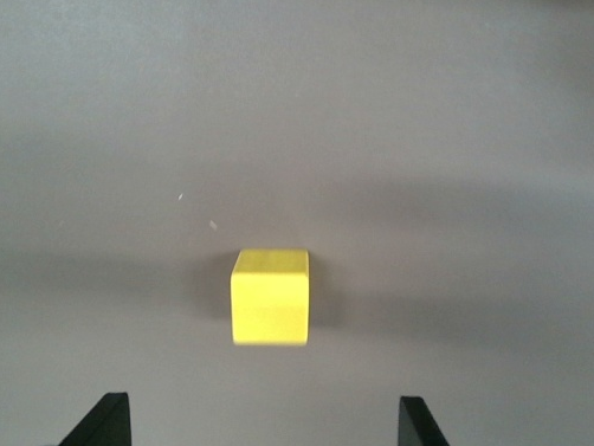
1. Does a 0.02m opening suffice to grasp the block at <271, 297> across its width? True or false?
False.
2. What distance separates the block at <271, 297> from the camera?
0.290m.
